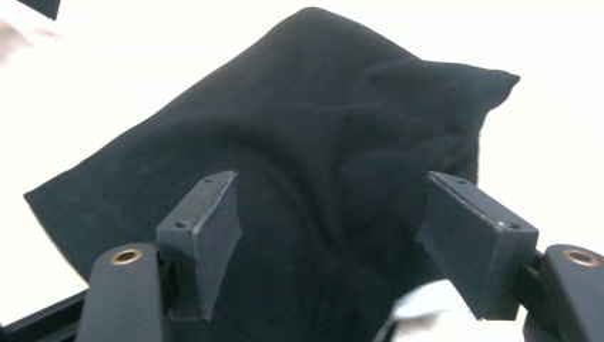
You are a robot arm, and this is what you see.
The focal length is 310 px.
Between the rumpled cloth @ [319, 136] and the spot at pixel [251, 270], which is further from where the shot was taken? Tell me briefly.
The farther one is the rumpled cloth @ [319, 136].
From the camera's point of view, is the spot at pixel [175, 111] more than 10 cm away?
Yes.
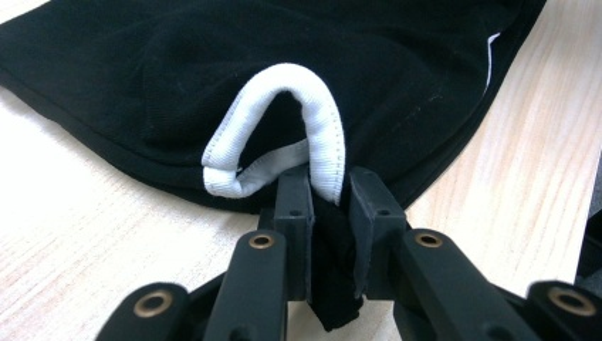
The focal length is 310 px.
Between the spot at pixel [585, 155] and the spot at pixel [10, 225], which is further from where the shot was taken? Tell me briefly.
The farther one is the spot at pixel [585, 155].
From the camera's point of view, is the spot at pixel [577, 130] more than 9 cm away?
Yes.
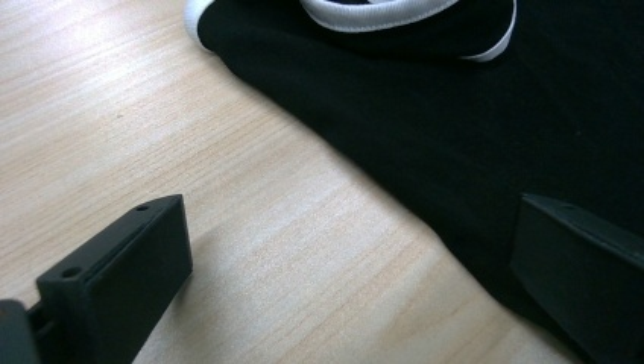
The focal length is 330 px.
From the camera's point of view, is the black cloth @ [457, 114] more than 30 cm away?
No.
